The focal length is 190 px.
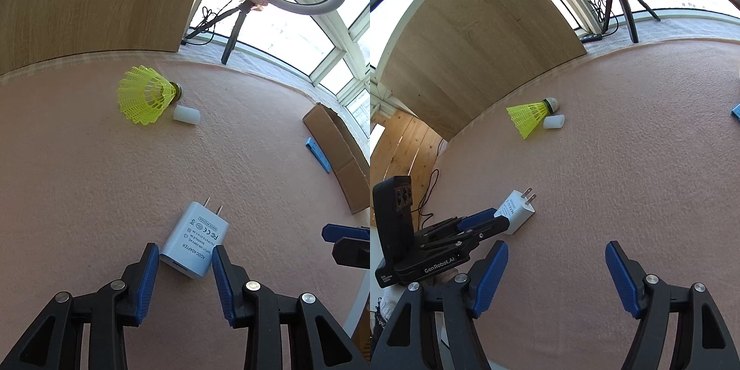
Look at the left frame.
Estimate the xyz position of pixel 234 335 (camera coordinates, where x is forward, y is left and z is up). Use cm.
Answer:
(12.4, -4.4, -13.1)

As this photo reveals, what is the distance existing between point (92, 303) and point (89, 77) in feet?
0.893

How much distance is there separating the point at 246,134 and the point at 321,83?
51.67 inches

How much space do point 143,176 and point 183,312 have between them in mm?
122

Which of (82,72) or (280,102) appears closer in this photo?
(82,72)

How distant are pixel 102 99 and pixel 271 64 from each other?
29.37 inches

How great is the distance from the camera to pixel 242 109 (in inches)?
11.51

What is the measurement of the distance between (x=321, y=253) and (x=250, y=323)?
0.745ft

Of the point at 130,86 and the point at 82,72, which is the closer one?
the point at 130,86

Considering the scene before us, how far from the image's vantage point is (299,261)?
185mm

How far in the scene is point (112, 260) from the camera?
0.127 metres

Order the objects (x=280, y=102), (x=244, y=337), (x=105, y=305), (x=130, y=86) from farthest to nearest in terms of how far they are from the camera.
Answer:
(x=280, y=102) > (x=130, y=86) > (x=244, y=337) > (x=105, y=305)

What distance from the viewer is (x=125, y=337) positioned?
3.95 inches

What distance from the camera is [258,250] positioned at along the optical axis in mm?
174

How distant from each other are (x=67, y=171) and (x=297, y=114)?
498 mm

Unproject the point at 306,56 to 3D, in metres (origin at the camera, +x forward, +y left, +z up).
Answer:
(0.678, -0.641, 0.700)

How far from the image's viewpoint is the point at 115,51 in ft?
0.891

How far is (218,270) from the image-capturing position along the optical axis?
0.094m

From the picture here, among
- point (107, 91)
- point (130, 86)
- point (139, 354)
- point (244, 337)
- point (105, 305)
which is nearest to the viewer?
point (105, 305)

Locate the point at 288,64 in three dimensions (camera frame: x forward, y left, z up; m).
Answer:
(0.720, -0.525, 0.623)

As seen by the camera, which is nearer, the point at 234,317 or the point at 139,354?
the point at 234,317

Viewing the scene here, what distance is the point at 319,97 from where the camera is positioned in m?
0.724

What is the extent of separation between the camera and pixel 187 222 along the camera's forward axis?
136 mm
